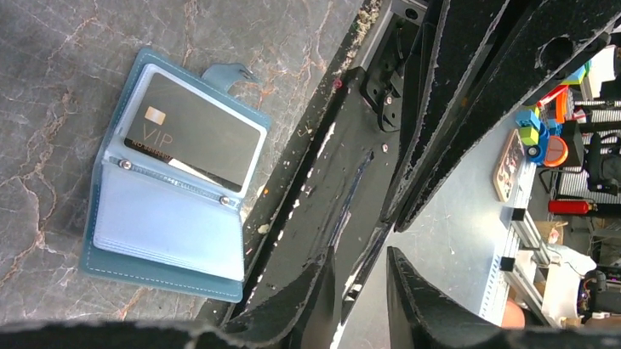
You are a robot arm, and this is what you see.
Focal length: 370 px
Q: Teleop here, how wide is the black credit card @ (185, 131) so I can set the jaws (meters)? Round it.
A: Probably around 0.05m.
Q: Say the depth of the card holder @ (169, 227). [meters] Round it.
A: It's about 0.22m away.
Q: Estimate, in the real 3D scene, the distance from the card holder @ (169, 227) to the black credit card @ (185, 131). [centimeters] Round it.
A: Around 7cm.
